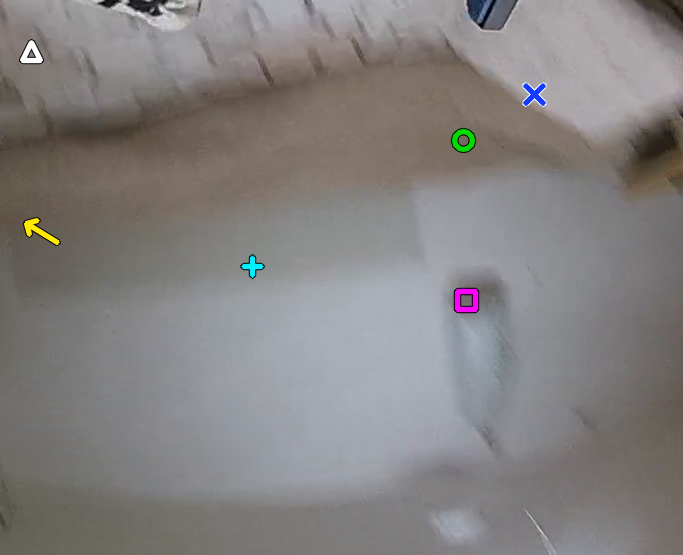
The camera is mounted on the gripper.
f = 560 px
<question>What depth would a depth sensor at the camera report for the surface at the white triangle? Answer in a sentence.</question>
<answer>From the viewpoint of this photo, the surface at the white triangle is 0.77 m away.</answer>
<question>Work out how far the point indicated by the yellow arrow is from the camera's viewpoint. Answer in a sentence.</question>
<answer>The z-distance from the camera to the point indicated by the yellow arrow is 1.30 m.</answer>
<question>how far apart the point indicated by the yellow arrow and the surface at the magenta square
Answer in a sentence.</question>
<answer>Between the point indicated by the yellow arrow and the surface at the magenta square, the distance is 1.16 m.</answer>
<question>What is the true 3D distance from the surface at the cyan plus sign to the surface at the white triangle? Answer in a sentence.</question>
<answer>From the surface at the cyan plus sign to the surface at the white triangle it is 0.77 m.</answer>
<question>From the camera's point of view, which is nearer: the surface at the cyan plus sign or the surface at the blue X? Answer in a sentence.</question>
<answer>Checking the surface at the cyan plus sign against the surface at the blue X, the one with less depth is the surface at the blue X.</answer>
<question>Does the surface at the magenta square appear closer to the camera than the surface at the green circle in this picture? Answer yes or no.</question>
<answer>no</answer>
